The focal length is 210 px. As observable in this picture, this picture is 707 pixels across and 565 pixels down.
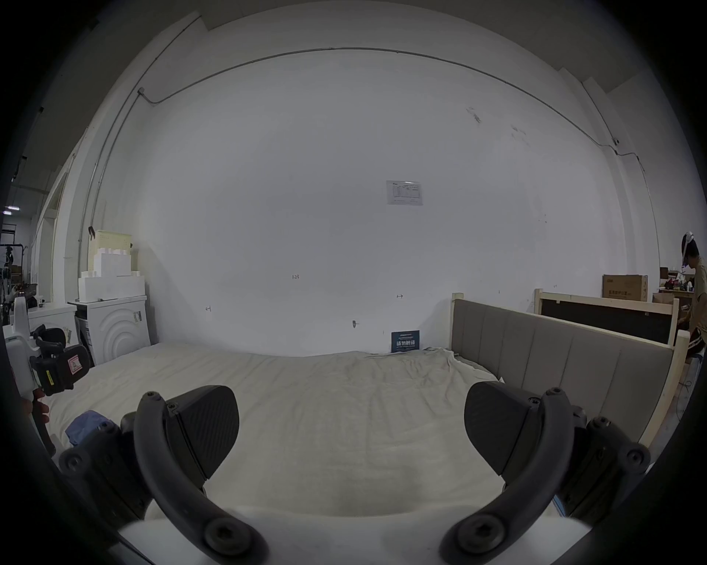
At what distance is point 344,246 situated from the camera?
1199 mm

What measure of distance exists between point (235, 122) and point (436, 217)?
5.539 ft

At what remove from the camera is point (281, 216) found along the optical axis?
1184mm

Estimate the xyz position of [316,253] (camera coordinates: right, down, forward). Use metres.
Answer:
(-0.220, -0.174, 1.196)

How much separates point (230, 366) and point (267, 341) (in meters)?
0.322

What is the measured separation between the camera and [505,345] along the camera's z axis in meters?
0.627

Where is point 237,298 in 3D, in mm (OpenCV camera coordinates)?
(-737, 97, 1191)

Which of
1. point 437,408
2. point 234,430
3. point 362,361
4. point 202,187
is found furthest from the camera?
point 202,187

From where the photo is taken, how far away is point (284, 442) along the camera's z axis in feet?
1.452

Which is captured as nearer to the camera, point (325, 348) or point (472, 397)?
point (472, 397)

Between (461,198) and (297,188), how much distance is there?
1070 mm

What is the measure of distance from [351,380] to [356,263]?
0.650 meters

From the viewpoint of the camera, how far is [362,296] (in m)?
1.209

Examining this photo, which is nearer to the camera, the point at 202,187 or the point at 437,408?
the point at 437,408

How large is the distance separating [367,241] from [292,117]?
108.4cm

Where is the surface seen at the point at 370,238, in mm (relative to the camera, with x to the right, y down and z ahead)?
(95, -261, 1201)

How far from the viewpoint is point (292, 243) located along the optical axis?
1191mm

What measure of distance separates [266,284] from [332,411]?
849mm

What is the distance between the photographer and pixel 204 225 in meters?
1.171

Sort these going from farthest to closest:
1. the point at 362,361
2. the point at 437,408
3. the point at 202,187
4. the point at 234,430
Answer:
the point at 202,187, the point at 362,361, the point at 437,408, the point at 234,430

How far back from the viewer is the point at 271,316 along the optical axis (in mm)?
1197

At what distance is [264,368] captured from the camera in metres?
0.941
